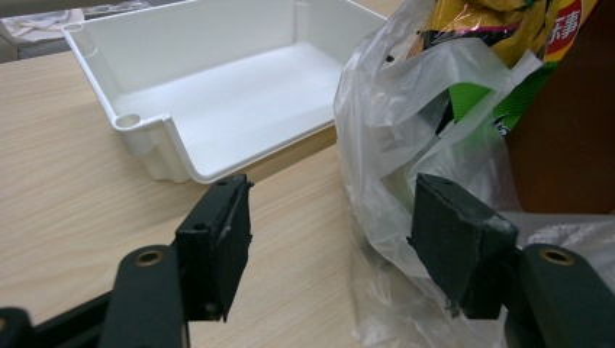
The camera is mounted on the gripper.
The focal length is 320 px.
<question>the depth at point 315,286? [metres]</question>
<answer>0.221 m</answer>
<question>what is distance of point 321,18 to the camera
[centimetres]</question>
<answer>41.7 cm</answer>
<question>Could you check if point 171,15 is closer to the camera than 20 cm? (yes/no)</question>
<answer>no</answer>
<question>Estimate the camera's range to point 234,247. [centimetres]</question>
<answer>8.2 cm</answer>
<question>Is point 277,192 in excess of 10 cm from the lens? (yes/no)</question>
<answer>yes</answer>
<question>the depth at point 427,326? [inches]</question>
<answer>8.0 in</answer>
